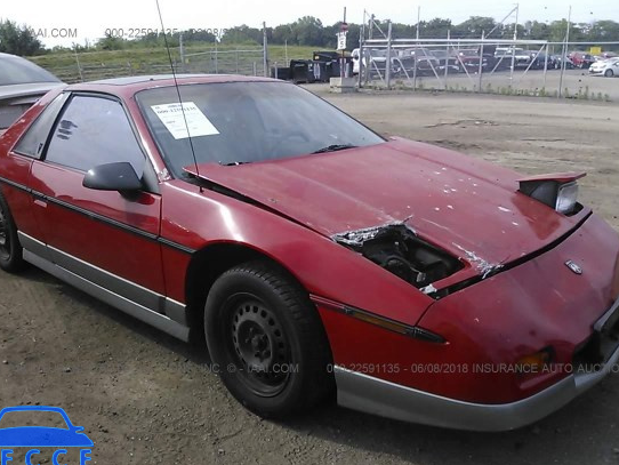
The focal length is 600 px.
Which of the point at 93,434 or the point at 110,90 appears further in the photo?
the point at 110,90

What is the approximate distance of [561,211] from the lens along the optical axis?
304cm

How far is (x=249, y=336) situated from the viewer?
2652mm

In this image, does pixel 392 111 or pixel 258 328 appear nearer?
pixel 258 328

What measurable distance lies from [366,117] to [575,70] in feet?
85.6

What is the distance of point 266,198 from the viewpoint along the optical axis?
2.64m

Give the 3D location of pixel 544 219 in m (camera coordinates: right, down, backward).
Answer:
(1.13, -0.06, -2.86)

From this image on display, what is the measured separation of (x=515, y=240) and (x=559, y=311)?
0.40 m

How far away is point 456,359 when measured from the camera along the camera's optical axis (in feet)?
6.87

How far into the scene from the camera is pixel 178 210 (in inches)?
111

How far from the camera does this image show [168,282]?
2927 mm

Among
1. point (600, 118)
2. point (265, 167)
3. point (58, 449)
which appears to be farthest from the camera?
point (600, 118)

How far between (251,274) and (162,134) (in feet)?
3.52

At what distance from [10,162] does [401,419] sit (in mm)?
3174

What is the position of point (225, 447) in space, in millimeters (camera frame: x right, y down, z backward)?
(-352, 901, -2507)

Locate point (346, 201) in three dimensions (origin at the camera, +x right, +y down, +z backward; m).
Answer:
(0.17, -0.14, -2.67)

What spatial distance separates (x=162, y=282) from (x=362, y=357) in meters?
1.18

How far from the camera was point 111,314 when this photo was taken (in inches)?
149

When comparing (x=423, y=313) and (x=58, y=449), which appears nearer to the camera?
(x=423, y=313)

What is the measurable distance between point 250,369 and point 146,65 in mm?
28367

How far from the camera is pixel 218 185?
2798 mm

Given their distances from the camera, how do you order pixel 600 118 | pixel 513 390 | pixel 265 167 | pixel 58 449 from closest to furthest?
1. pixel 513 390
2. pixel 58 449
3. pixel 265 167
4. pixel 600 118

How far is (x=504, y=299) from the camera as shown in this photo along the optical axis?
86.7 inches
